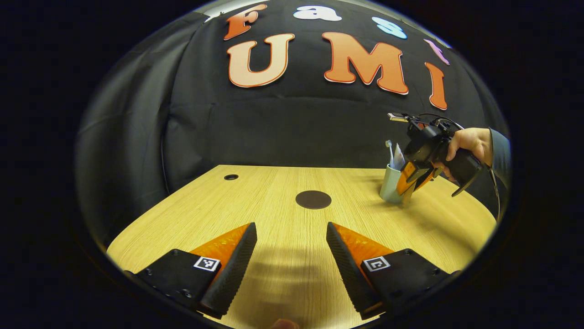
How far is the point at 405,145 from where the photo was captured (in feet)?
1.851

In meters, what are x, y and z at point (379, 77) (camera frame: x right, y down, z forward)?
(0.373, -0.439, 0.424)

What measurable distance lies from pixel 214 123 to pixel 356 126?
0.627m

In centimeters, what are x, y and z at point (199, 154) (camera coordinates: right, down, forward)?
(-44.6, -7.6, 59.4)

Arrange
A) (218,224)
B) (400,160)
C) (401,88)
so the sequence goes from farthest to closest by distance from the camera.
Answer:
(401,88), (400,160), (218,224)

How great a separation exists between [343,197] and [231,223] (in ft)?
1.060

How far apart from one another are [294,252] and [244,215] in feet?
0.531

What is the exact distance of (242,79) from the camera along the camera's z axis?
47.7 centimetres

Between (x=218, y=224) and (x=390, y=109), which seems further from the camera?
(x=390, y=109)

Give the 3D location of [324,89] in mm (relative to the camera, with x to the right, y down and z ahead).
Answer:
(127, -351, 489)

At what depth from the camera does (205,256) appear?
7.2cm

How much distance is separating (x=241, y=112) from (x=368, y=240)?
62.7cm

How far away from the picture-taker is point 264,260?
202 mm

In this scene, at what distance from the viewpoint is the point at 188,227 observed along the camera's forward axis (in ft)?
0.804

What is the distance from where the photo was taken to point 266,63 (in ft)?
1.451

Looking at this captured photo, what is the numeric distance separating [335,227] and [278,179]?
414 mm

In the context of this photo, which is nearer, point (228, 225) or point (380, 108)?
point (228, 225)

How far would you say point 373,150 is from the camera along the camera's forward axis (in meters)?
0.592

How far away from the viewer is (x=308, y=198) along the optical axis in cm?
41.1

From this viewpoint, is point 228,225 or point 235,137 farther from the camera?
point 235,137

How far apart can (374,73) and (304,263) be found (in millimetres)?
746

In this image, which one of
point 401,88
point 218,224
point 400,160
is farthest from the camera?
point 401,88

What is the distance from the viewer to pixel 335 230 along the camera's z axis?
12.3 cm
